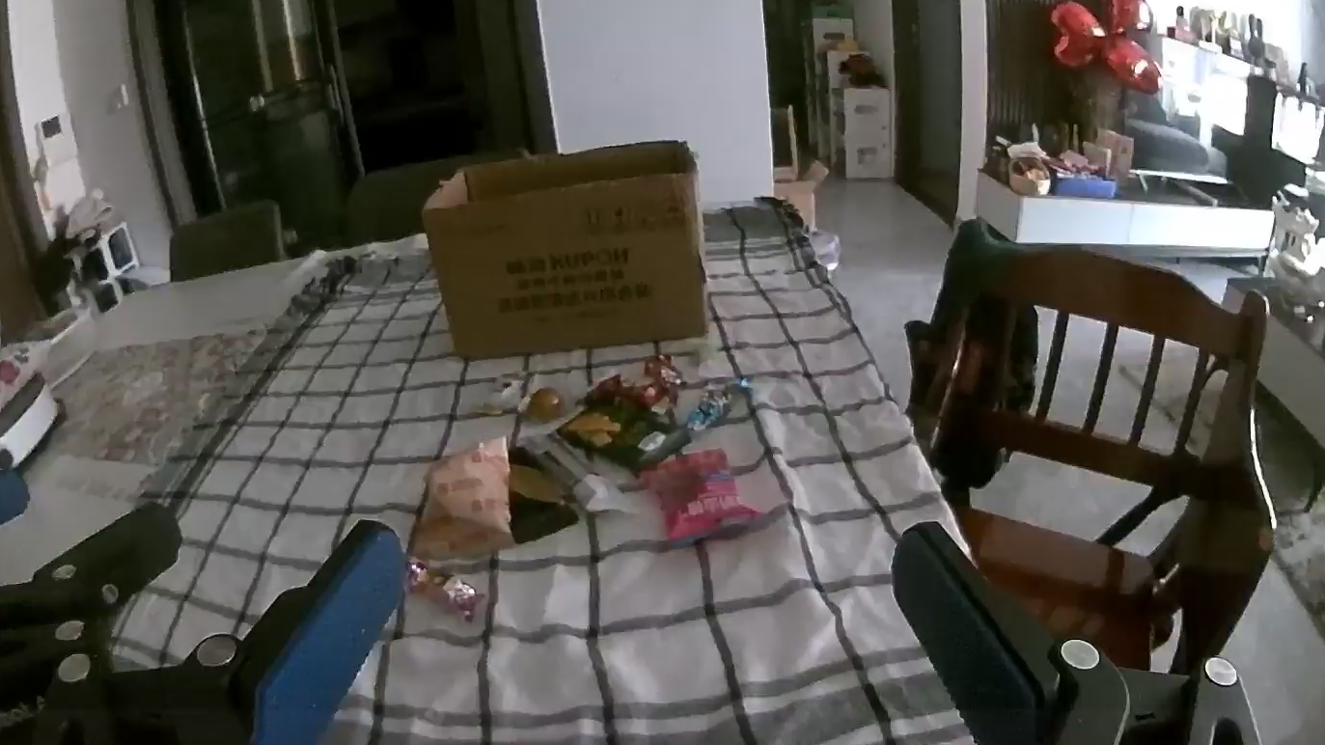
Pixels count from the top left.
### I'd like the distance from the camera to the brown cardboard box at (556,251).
490 millimeters

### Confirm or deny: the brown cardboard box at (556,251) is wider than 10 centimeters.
yes

